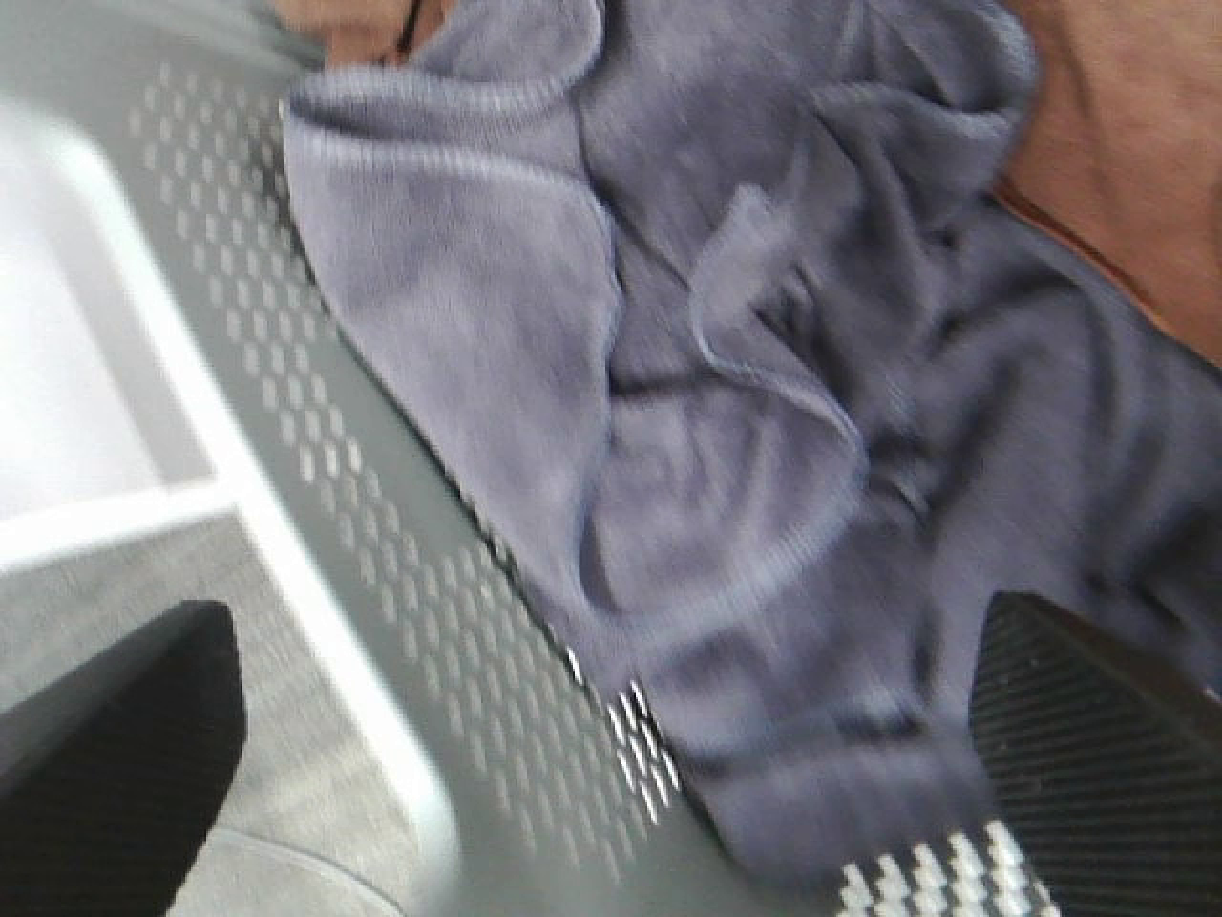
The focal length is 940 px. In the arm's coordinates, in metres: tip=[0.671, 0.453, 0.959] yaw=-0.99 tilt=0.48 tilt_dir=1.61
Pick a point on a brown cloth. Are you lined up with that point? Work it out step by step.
Brown cloth: pixel (1117, 161)
Going straight down, the gripper lands at: (832, 464)
Error right in the picture ≈ 0.065 m
Error up in the picture ≈ 0.083 m
Picture right, in the arm's axes = (cos(yaw), sin(yaw)) = (cos(-0.99), sin(-0.99)) = (0.549, -0.836)
Picture up, in the arm's axes = (-sin(yaw), cos(yaw)) = (0.836, 0.549)
Move = error right × picture right + error up × picture up = 0.065 × (0.549, -0.836) + 0.083 × (0.836, 0.549) = (0.105, -0.009) m
Target = tip + move = (0.671, 0.453) + (0.105, -0.009) = (0.776, 0.444) m
Distance to move = √(0.105² + (-0.009)²) = 0.105 m
Lined up (within 0.02 m)? 0.105 ≥ 0.02, so no
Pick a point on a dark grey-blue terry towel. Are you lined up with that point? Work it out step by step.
Dark grey-blue terry towel: pixel (676, 262)
Going straight down, the gripper lands at: (832, 464)
Error right in the picture ≈ -0.053 m
Error up in the picture ≈ 0.059 m
Picture right, in the arm's axes = (cos(yaw), sin(yaw)) = (cos(-0.99), sin(-0.99)) = (0.549, -0.836)
Picture up, in the arm's axes = (-sin(yaw), cos(yaw)) = (0.836, 0.549)
Move = error right × picture right + error up × picture up = -0.053 × (0.549, -0.836) + 0.059 × (0.836, 0.549) = (0.020, 0.077) m
Target = tip + move = (0.671, 0.453) + (0.020, 0.077) = (0.691, 0.530) m
Distance to move = √(0.020² + 0.077²) = 0.080 m
Lined up (within 0.02 m)? 0.080 ≥ 0.02, so no
